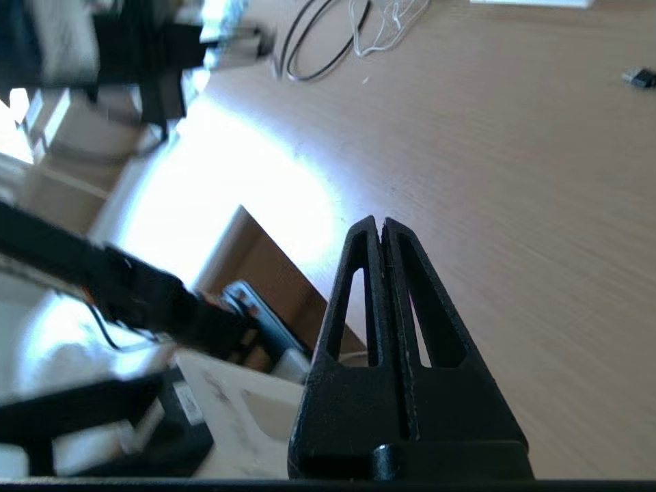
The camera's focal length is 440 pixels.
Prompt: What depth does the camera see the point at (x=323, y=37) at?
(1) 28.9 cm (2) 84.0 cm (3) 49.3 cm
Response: 2

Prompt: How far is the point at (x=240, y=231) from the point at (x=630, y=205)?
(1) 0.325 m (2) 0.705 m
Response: 2

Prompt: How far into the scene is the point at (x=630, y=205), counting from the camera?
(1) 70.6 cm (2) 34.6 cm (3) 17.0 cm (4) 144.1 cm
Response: 2

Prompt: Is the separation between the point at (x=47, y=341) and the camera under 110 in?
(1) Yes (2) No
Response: 1

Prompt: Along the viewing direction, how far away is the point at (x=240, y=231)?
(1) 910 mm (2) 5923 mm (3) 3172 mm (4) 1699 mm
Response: 1

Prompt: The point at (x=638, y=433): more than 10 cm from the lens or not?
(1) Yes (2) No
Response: 1

